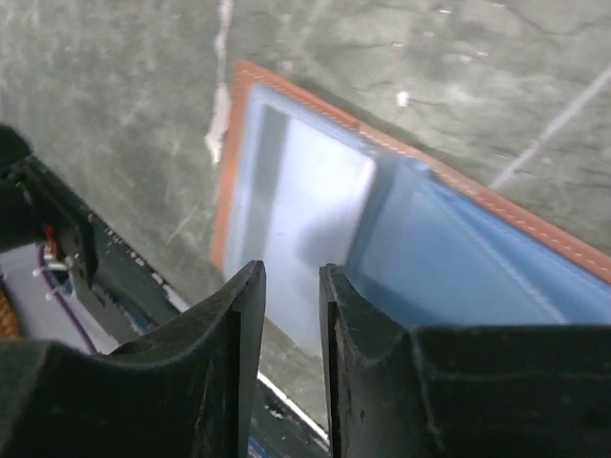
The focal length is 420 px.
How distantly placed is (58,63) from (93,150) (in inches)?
2.41

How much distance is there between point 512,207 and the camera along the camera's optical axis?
0.11 metres

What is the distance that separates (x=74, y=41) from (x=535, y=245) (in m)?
0.27

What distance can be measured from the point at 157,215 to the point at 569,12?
8.79 inches

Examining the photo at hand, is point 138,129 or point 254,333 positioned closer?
point 254,333

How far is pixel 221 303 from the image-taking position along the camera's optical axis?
4.03 inches

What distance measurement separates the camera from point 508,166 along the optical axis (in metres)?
0.11

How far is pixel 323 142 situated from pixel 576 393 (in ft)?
0.39

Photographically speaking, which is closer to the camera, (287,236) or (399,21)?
(399,21)

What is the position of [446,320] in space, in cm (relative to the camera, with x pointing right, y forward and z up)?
(4.4, 13.0, -2.9)

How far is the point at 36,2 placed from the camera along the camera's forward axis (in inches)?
10.63

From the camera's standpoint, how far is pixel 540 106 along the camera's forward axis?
0.330 ft

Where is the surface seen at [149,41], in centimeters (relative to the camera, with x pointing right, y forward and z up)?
(-7.6, 20.0, 9.1)

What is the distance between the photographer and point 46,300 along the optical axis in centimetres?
51.8

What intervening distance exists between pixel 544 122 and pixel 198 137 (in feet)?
0.48

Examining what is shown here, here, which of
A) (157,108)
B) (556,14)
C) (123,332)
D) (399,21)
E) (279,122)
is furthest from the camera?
(123,332)

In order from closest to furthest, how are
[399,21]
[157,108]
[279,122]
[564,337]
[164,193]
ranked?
1. [564,337]
2. [399,21]
3. [279,122]
4. [157,108]
5. [164,193]

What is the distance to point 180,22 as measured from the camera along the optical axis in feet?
0.59

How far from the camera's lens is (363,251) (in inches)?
5.70

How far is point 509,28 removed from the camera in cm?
9.9

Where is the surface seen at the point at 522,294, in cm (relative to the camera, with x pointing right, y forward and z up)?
(5.9, 11.3, -1.8)

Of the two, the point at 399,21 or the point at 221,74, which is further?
the point at 221,74
